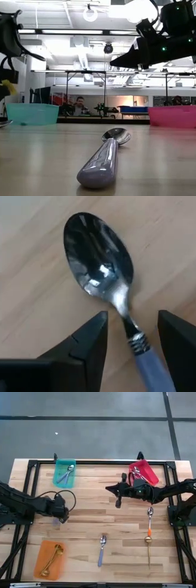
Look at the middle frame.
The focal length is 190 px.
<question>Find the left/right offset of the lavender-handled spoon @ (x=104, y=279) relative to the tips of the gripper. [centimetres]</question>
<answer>Left 1.8cm</answer>
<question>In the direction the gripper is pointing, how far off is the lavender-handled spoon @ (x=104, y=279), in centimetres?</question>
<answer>Roughly 0.9cm</answer>
